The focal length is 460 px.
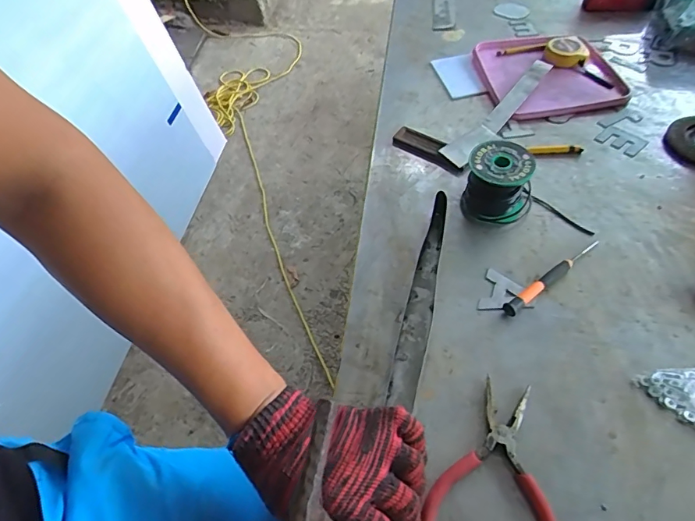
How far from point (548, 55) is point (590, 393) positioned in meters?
0.582

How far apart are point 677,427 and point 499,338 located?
0.521ft

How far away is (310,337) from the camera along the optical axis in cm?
131.7

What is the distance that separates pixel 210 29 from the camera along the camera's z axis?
233.2cm

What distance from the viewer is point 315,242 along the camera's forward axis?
1.543 metres

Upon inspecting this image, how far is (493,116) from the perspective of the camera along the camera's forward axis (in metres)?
0.655

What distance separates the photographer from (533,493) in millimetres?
364

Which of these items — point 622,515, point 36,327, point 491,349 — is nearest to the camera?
point 622,515

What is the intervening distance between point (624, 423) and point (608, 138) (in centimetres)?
40.2

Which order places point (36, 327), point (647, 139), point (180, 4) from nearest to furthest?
point (647, 139)
point (36, 327)
point (180, 4)

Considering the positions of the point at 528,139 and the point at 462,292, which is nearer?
the point at 462,292

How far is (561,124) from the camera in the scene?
2.127 ft

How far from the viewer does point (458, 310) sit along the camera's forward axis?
1.553ft

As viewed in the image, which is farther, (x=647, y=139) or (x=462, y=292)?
(x=647, y=139)

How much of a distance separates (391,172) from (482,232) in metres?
0.147

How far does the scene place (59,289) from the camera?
3.777 feet

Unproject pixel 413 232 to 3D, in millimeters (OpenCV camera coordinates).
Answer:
(78, -34, 543)

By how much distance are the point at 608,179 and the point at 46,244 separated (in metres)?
0.600

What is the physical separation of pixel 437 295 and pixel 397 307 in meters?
0.046

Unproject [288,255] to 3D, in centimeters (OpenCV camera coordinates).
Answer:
(-19.1, -1.7, 150.9)

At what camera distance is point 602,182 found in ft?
1.888

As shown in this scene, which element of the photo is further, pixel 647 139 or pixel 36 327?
pixel 36 327

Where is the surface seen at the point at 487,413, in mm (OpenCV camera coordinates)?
(123, 134, 404)
